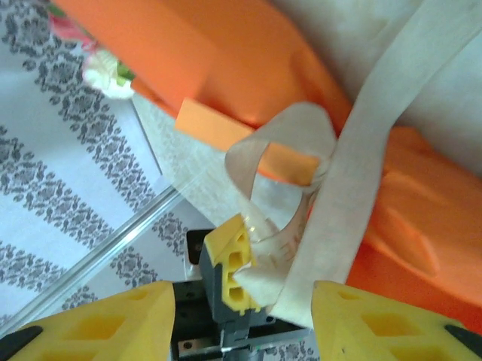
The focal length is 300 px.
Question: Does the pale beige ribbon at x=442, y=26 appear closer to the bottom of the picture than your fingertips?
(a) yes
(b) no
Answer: (b)

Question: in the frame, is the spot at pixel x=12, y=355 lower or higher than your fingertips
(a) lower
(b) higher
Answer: (a)

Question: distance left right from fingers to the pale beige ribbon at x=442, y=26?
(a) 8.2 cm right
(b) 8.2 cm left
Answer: (a)

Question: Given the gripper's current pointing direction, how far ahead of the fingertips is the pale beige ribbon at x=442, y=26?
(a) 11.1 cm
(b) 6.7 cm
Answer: (b)

